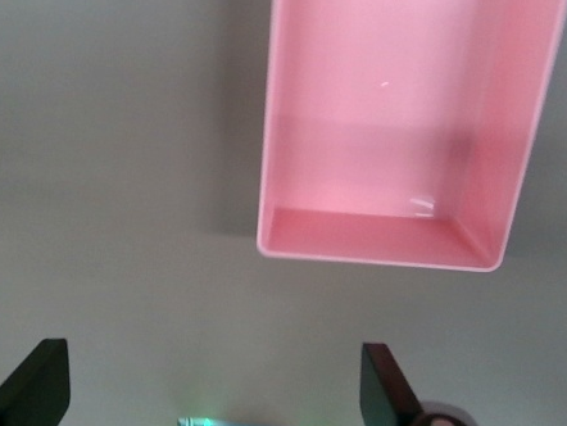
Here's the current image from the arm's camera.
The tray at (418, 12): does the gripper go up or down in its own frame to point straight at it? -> up
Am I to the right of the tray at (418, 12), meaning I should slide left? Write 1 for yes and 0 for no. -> 0
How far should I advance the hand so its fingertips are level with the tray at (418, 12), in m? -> 0.364 m
